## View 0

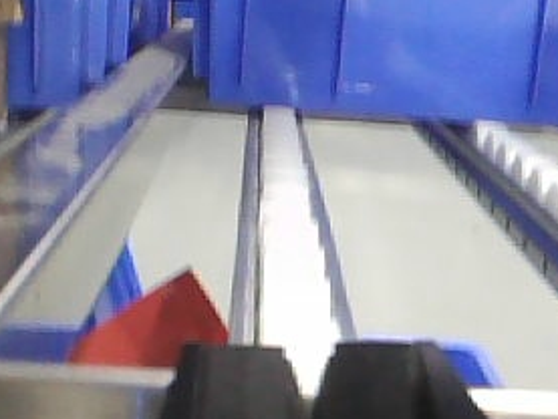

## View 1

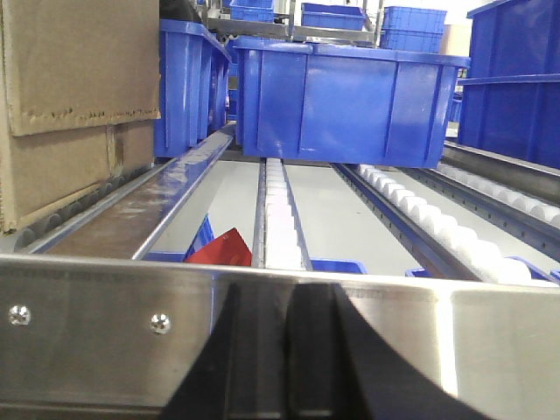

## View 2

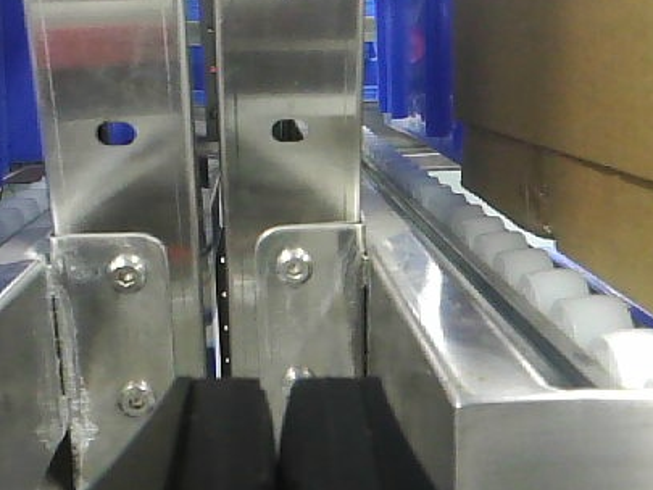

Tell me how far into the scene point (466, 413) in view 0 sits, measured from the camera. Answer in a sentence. The distance between the camera and point (466, 413) in view 0 comes out to 9.9 cm.
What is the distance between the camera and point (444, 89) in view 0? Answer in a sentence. Relative to the camera, point (444, 89) in view 0 sits at a depth of 70.3 cm.
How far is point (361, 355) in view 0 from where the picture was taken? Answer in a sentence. The distance from the camera to point (361, 355) in view 0 is 11.2 cm.
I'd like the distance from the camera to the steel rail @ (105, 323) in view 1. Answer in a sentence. In camera coordinates, the steel rail @ (105, 323) in view 1 has a depth of 18.0 cm.
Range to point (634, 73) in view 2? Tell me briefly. The depth of point (634, 73) in view 2 is 30.1 cm.
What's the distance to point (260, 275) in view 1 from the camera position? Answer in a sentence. The z-distance from the camera to point (260, 275) in view 1 is 17.1 cm.
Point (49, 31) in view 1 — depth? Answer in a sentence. Along the camera's viewing axis, point (49, 31) in view 1 is 28.2 cm out.
